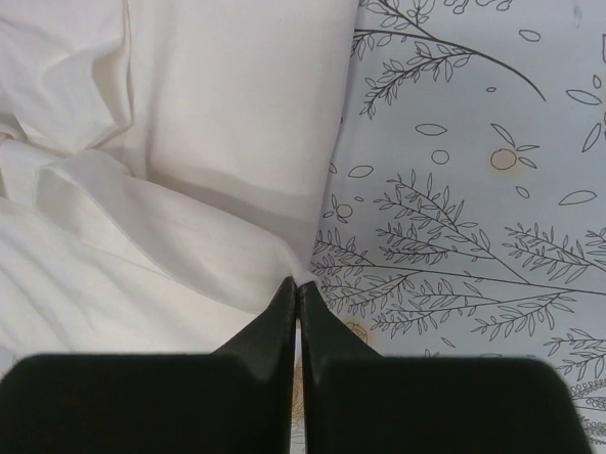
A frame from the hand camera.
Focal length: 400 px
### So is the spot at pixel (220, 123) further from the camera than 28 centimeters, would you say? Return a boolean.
False

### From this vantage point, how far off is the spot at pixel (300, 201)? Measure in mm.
I'd estimate 171 millimeters.

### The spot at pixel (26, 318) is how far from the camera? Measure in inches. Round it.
Estimated at 10 inches.

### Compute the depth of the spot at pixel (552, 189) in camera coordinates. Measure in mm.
Somewhere near 146 millimeters.

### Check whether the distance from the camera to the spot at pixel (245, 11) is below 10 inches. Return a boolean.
True

